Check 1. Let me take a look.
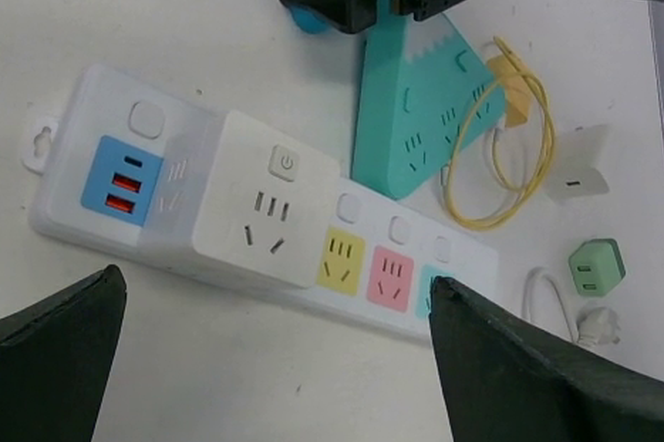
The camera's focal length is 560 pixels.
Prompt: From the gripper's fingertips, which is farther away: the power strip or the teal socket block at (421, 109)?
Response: the teal socket block

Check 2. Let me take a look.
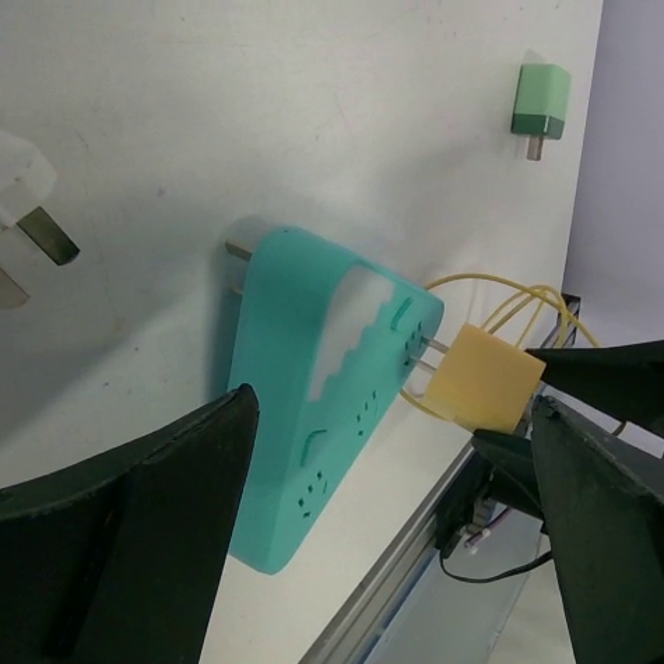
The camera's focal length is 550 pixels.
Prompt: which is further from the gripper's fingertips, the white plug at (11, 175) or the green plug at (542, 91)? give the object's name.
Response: the green plug

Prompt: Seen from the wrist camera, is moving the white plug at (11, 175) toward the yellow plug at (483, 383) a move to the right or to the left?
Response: right

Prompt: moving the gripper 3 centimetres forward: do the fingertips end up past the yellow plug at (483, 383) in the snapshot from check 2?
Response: no

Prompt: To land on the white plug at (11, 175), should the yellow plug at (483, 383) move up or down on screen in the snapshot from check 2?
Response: up

